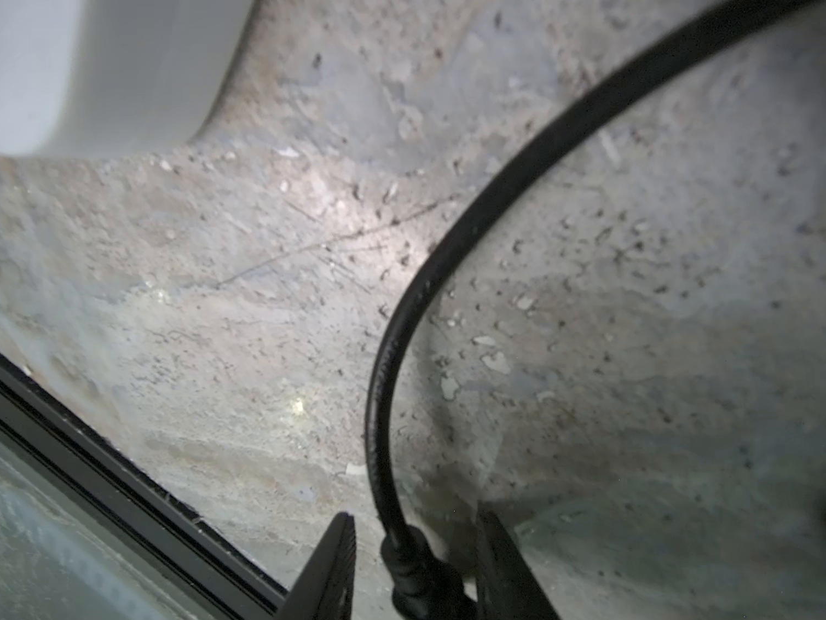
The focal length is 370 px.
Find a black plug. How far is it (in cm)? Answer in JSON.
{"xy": [434, 606], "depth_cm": 8.5}
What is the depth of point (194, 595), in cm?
16.5
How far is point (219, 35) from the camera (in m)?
0.063
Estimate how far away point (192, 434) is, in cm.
12.2
